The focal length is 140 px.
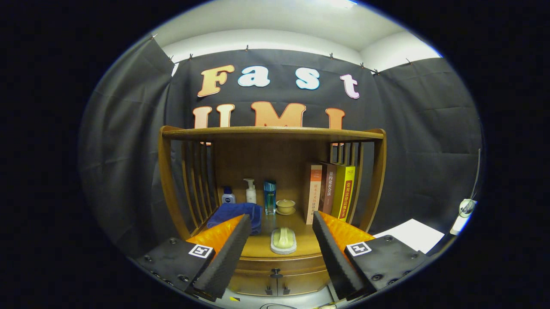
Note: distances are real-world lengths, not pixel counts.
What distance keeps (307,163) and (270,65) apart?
92.6cm

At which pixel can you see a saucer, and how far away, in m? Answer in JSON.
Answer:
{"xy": [291, 213], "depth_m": 0.592}

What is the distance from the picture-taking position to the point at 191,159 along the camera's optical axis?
0.400 metres

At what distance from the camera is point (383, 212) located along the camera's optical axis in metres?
0.966

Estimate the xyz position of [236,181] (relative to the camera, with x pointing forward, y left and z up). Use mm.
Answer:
(635, 197, -114)

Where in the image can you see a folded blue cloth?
(237, 214)

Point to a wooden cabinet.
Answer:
[275, 141]

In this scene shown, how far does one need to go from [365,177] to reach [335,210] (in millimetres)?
618

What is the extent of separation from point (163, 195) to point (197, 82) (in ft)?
3.374

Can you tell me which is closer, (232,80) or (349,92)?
(232,80)

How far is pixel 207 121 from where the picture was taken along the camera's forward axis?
2.715ft

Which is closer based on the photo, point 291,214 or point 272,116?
point 291,214

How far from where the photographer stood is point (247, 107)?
2.786 ft

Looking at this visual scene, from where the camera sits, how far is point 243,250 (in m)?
0.334

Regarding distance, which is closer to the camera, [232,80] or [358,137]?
[358,137]

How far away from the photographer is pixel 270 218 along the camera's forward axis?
57.0 cm

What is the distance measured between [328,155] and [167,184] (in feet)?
2.171

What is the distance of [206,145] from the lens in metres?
0.513

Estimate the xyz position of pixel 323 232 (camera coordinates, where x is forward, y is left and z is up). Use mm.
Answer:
(99, -37, -70)

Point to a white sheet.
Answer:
(410,235)

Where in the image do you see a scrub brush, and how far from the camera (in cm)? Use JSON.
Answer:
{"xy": [282, 240], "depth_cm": 34.2}

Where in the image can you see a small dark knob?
[275, 271]

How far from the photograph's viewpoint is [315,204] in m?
0.493
